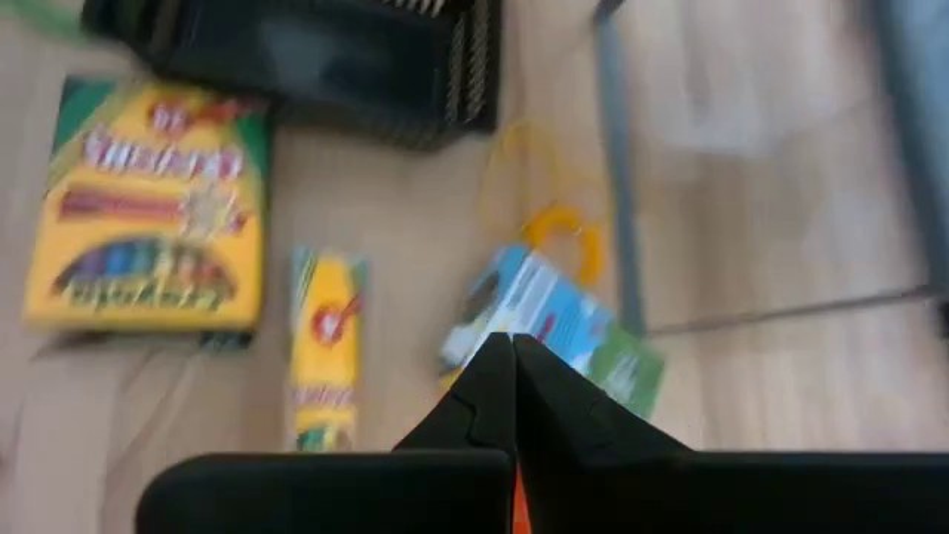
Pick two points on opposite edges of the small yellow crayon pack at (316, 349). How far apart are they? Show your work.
Real span: about 2.7 cm
Opposite edges: (293, 349), (360, 351)
Span in the image = sqrt((360 - 293)^2 + (351 - 349)^2) = 67 px
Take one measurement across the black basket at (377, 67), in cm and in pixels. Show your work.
Real span: about 14.5 cm
Opposite edges: (159, 74), (498, 74)
Span in the image = 498 - 159 = 339 px
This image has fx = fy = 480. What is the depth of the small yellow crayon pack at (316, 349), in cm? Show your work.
Distance = focal length * real span / span in the image = 480 * 2.7 / 67 = 19.3 cm
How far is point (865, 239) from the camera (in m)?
0.385
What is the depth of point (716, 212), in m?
0.329
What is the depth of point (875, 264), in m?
0.383
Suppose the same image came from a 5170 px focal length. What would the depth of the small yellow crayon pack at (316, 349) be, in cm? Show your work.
Distance = focal length * real span / span in the image = 5170 * 2.7 / 67 = 208.3 cm
